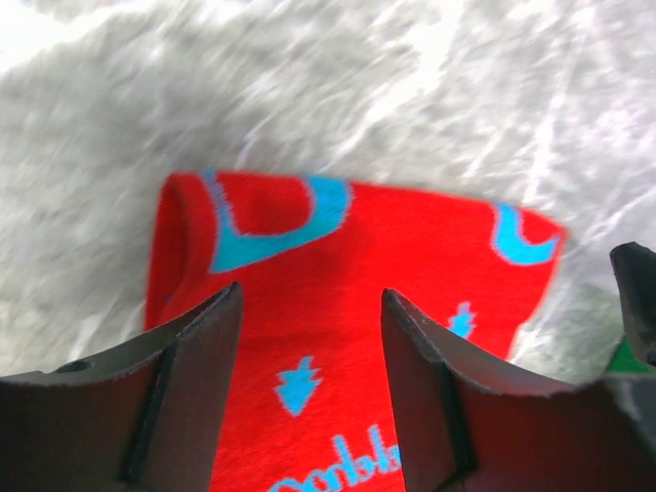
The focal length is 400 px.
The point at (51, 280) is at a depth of 0.141 meters.
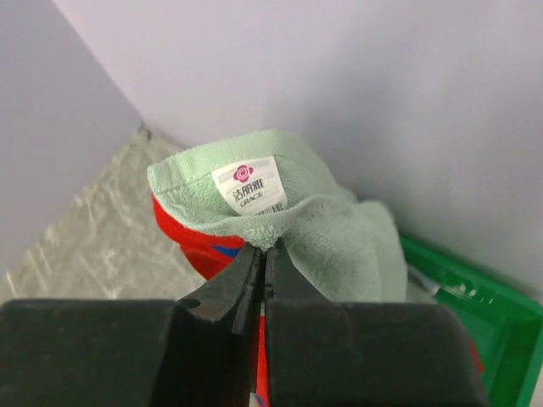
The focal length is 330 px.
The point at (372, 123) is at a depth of 0.312 meters.
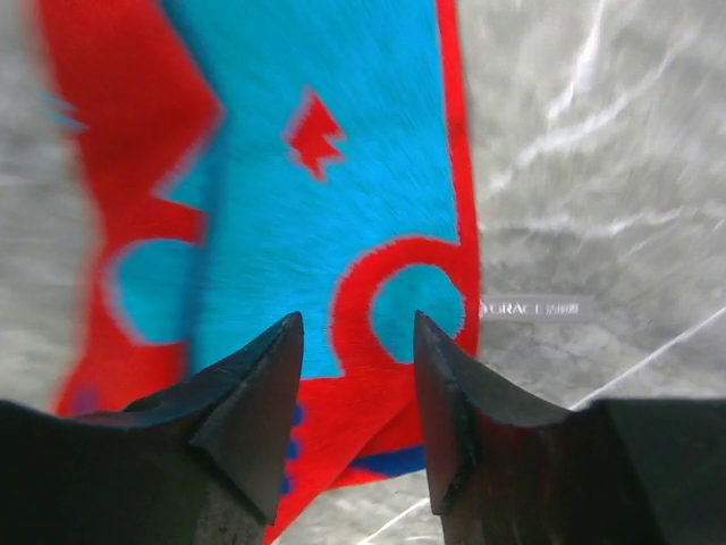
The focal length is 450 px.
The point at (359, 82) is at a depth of 0.189 meters.
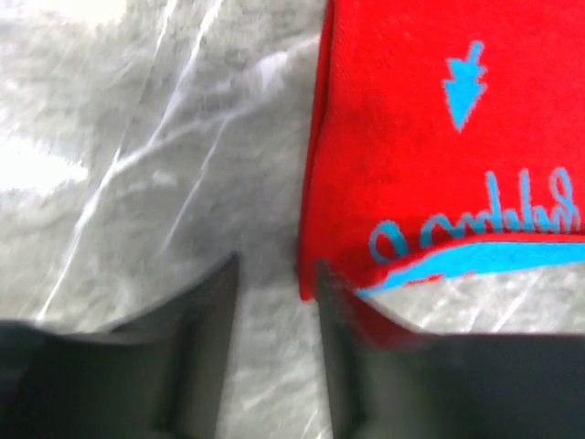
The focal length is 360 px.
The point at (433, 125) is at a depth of 0.166 meters.
